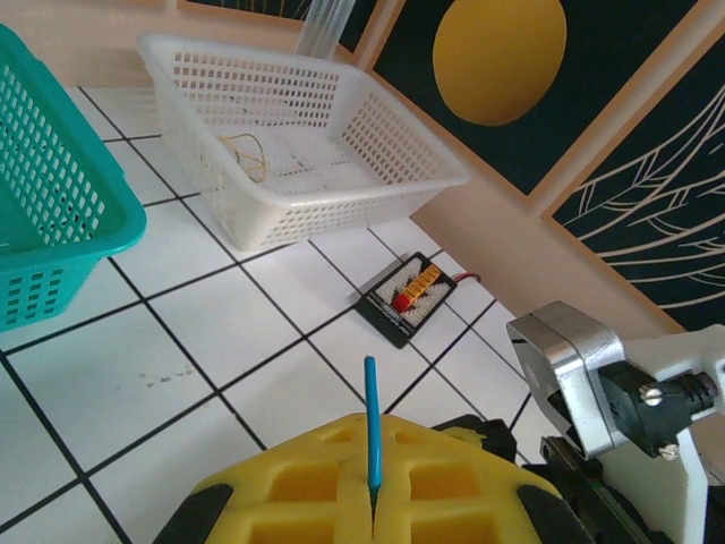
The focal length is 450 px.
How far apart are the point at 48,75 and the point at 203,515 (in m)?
0.396

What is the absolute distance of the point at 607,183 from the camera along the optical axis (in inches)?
21.85

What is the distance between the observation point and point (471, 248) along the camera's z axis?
0.690m

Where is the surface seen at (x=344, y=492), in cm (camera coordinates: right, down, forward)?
(-0.2, 3.1, 6.3)

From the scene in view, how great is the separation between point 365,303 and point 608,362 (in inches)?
13.22

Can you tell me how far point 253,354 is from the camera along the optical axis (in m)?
0.379

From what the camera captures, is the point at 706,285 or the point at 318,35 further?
the point at 318,35

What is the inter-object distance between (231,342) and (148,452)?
0.108 metres

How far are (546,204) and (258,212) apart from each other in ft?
1.339

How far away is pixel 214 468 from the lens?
30.4 cm

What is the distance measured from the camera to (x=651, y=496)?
0.154 metres

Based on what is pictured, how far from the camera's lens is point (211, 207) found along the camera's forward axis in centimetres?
45.8

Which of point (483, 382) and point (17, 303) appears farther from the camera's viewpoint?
point (483, 382)

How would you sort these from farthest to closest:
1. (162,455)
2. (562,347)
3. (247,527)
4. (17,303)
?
(162,455) > (17,303) > (562,347) > (247,527)

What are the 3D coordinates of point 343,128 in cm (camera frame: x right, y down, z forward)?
(-2.5, -22.4, 68.7)

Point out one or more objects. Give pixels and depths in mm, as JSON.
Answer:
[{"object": "white basket", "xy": [295, 147], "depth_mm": 630}]

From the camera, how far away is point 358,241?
21.86 inches

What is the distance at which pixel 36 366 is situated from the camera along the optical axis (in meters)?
0.296
